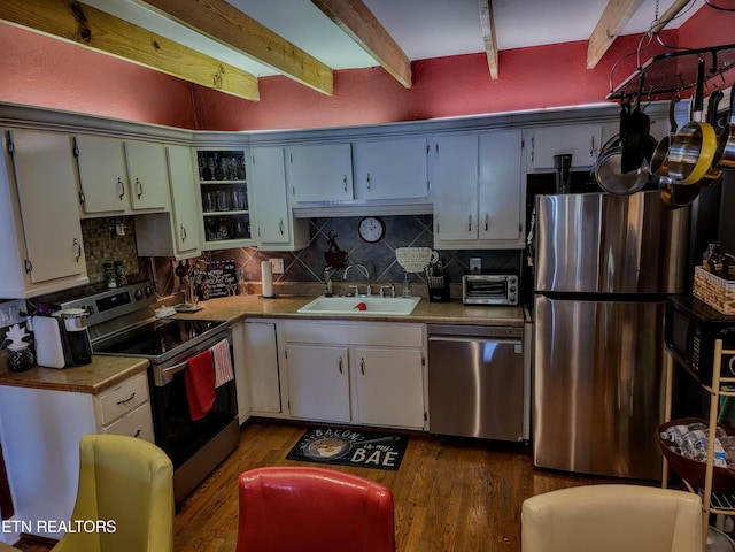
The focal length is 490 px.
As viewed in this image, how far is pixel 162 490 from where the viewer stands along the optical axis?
1.42 metres

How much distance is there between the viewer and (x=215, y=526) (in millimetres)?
2484

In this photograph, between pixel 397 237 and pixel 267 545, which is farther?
pixel 397 237

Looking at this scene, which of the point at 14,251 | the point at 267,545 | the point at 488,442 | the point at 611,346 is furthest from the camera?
the point at 488,442

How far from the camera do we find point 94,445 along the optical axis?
1562 millimetres

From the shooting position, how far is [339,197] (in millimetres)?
3398

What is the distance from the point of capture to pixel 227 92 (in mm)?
3357

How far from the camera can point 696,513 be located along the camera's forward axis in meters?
1.17

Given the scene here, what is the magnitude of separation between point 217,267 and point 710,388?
322 centimetres

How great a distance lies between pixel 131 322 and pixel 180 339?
1.67 ft

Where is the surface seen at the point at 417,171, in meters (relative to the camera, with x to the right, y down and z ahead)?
(0.33, -0.69, 3.23)

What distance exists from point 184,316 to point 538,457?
2.40m

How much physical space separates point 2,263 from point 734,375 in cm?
299

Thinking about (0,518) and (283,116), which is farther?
(283,116)

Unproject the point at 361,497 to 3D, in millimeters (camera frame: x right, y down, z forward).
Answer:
(-16, 570, 1262)

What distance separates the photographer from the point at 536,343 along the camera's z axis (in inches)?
108

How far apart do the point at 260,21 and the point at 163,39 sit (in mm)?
647

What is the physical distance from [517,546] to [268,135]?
9.49 ft

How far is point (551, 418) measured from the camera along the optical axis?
2.76m

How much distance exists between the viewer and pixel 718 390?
173cm

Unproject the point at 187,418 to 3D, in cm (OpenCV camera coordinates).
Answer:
(-100, 79, 272)

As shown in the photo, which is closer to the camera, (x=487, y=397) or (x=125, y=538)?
(x=125, y=538)

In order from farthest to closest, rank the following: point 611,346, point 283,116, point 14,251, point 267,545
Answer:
point 283,116 > point 611,346 > point 14,251 > point 267,545
